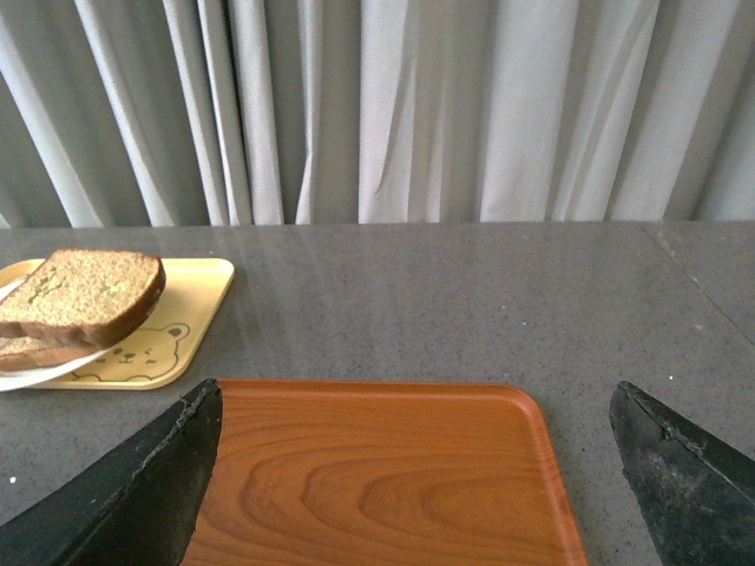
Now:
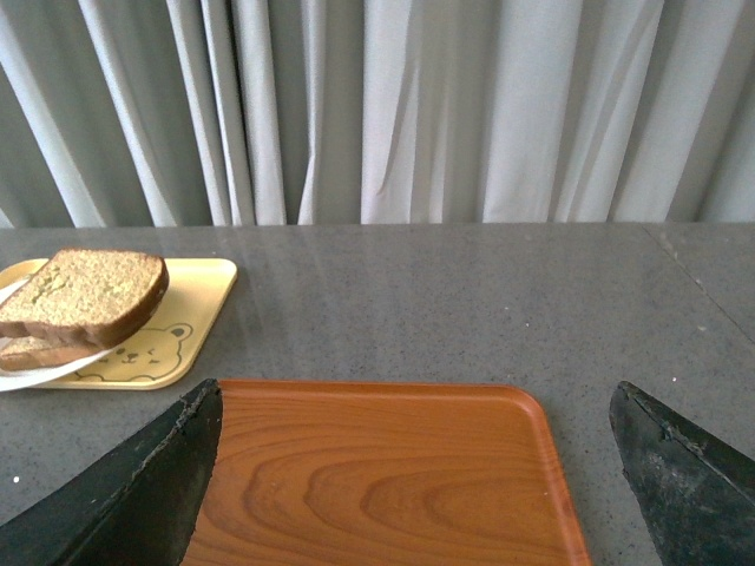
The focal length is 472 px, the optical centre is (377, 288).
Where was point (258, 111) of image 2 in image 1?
[255, 111]
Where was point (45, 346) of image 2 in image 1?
[41, 346]
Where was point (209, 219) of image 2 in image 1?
[206, 219]
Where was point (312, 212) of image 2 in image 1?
[309, 212]
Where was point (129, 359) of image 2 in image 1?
[126, 359]
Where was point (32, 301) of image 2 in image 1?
[28, 301]
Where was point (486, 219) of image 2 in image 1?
[484, 219]
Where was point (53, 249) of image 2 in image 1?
[50, 249]
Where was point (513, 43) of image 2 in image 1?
[510, 42]
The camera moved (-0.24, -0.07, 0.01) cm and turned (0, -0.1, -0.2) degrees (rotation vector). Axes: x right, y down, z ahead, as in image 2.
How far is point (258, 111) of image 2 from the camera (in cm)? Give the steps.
Same point in image 1: (255, 111)
Lens distortion: small
Without the rotation = (255, 111) rotated by (0, 0.1, 0.2) degrees = (256, 111)
Disparity in x = 256 - 258 = -2 px, too small to triangulate
Estimated depth ≈ 61.4 cm
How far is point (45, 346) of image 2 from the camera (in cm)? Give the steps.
Same point in image 1: (41, 346)
Lens distortion: small
Without the rotation = (41, 346) rotated by (0, 0.1, 0.2) degrees = (42, 345)
Disparity in x = 42 - 45 = -3 px, too small to triangulate
Estimated depth ≈ 43.2 cm
